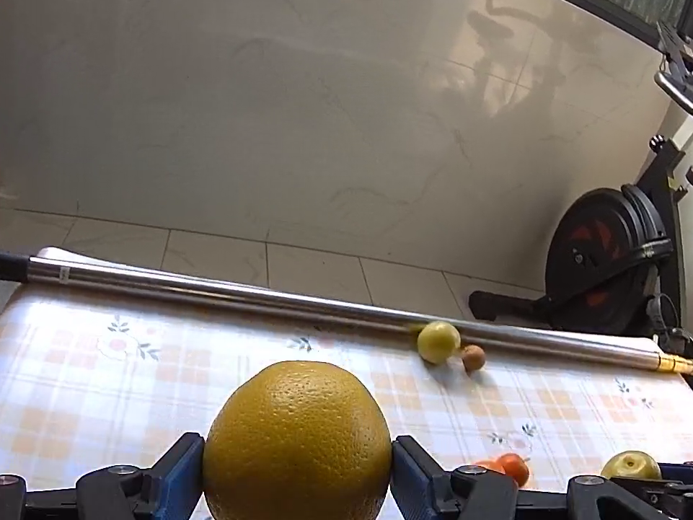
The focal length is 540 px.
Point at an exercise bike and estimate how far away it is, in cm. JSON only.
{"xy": [623, 256], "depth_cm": 124.1}
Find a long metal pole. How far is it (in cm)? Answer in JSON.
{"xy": [277, 299], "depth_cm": 57.0}
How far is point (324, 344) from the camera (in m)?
0.566
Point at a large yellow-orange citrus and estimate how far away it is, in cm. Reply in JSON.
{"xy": [298, 461], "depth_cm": 12.7}
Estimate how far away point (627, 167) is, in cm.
154.2
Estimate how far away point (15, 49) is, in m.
1.210
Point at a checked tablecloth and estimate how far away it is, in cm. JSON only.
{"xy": [133, 386], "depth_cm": 45.7}
